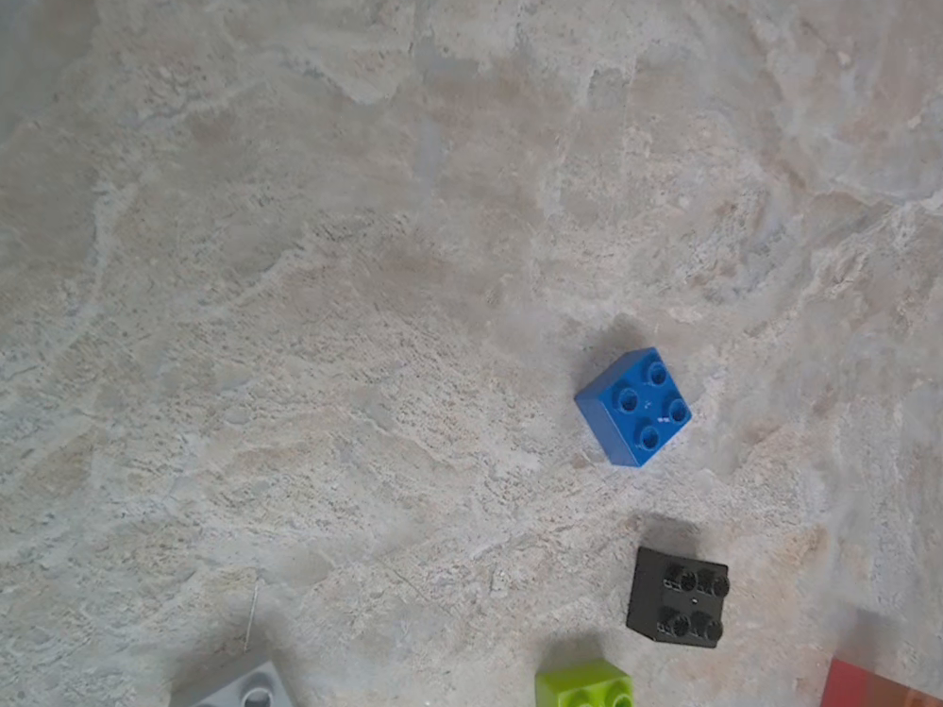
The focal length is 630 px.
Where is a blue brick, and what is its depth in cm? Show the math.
Location: (632, 403)
Endpoints: (611, 366), (659, 450)
Apparent size = sqrt((659 - 611)^2 + (450 - 366)^2) = 97 px
Actual size: about 3.4 cm
Distance from the camera = focal length * actual size / apparent size = 630 * 3.4 / 97 = 22.1 cm
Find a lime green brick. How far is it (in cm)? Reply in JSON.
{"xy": [588, 695], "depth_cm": 22.6}
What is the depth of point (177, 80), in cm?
19.3
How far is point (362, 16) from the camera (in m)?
0.21
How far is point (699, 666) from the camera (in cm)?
26.8
